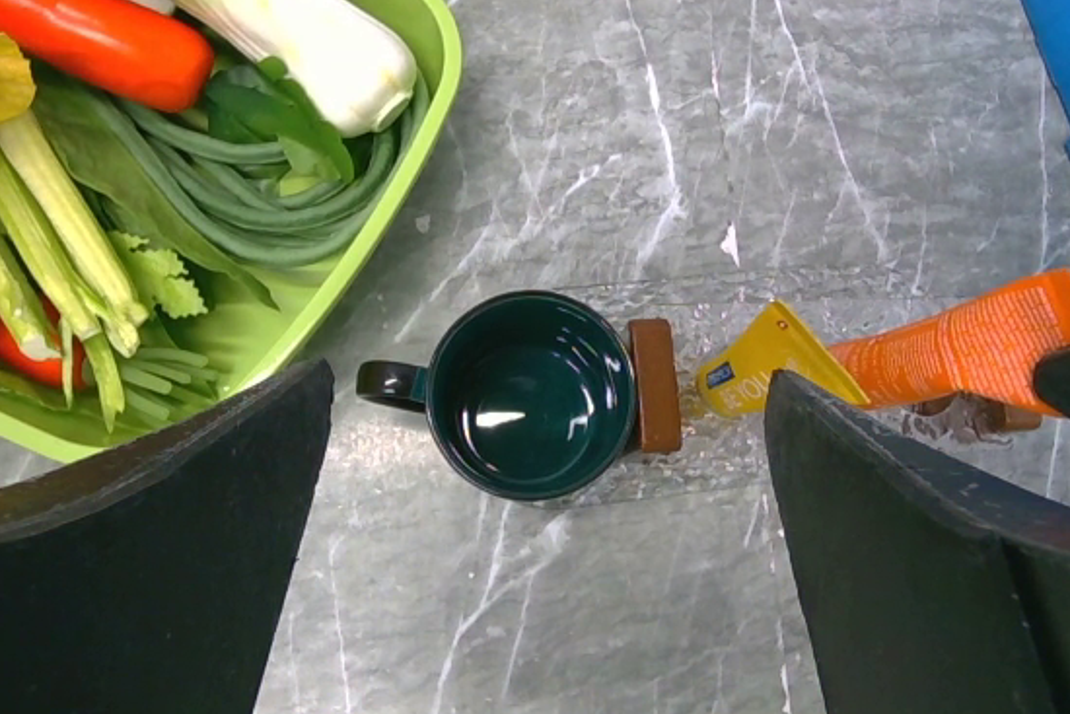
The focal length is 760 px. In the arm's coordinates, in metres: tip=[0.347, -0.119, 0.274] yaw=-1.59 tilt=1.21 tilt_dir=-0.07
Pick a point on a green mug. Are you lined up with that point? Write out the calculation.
Green mug: pixel (526, 393)
Going straight down, the gripper lands at: (506, 476)
Error right in the picture ≈ 0.010 m
Error up in the picture ≈ 0.046 m
Picture right, in the arm's axes = (cos(yaw), sin(yaw)) = (cos(-1.59), sin(-1.59)) = (-0.019, -1.000)
Picture up, in the arm's axes = (-sin(yaw), cos(yaw)) = (1.000, -0.019)
Move = error right · picture right + error up · picture up = 0.010 · (-0.019, -1.000) + 0.046 · (1.000, -0.019) = (0.046, -0.011) m
New position = tip + move = (0.347, -0.119) + (0.046, -0.011) = (0.393, -0.130) m
Distance to move = √(0.046² + (-0.011)²) = 0.047 m
Lined up (within 0.02 m)? 0.047 ≥ 0.02, so no
